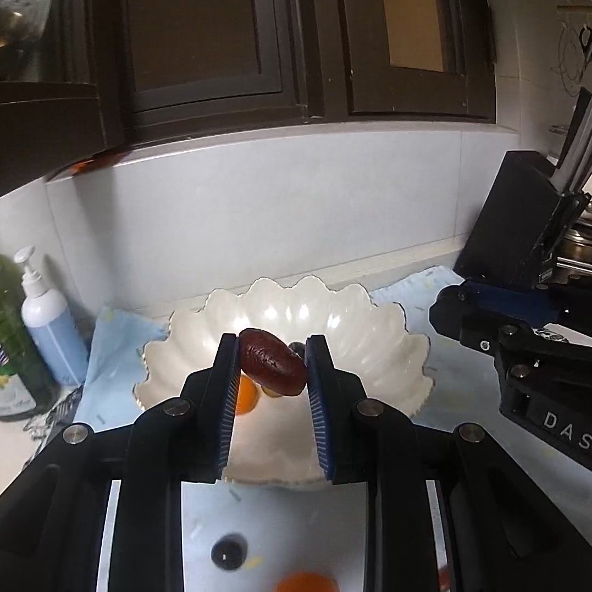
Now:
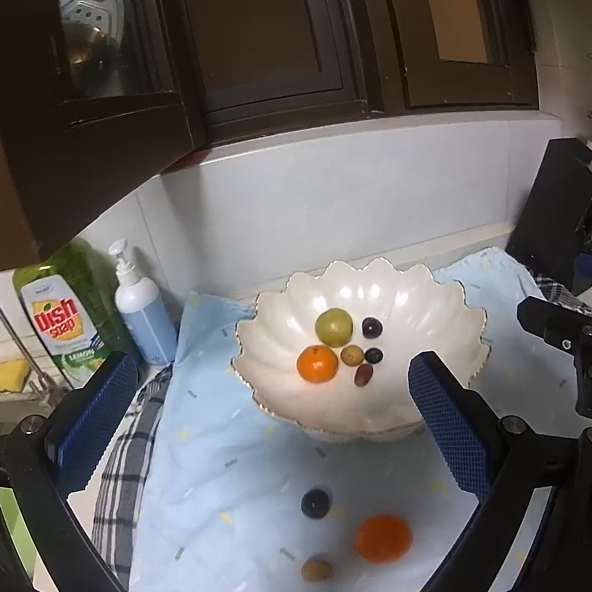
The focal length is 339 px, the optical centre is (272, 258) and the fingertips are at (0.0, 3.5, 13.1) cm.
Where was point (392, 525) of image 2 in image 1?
[318, 585]
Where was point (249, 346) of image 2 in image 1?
[157, 370]
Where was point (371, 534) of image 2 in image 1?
out of view
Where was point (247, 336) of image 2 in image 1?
[156, 359]
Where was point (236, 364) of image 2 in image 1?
[138, 391]
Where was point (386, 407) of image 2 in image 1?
[308, 447]
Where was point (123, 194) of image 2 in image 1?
[7, 190]
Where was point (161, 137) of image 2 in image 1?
[63, 131]
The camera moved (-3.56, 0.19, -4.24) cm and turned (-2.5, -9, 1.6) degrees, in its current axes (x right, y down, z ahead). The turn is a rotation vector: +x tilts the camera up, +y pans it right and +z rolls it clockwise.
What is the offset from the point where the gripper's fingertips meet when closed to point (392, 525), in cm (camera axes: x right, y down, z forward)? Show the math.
Same point in image 1: (318, 585)
Lens distortion: too large to triangulate
Depth by eye ≈ 18.0 cm
Right of the camera ≈ 8.9 cm
Down from the camera ≈ 19.8 cm
Offset = (right, down, depth) − fingertips = (8.9, 19.8, 18.0) − (0.0, 3.5, 13.1) = (8.9, 16.3, 4.9) cm
Between the fingers? no
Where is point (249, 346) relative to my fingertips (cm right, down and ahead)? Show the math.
Same point in image 1: (157, 370)
Lens distortion: too large to triangulate
Depth by eye ≈ 37.9 cm
Right of the camera ≈ -2.7 cm
Down from the camera ≈ 10.1 cm
Offset = (right, down, depth) − fingertips = (-2.7, 10.1, 37.9) − (0.0, 3.5, 13.1) = (-2.7, 6.6, 24.8) cm
Between the fingers? no
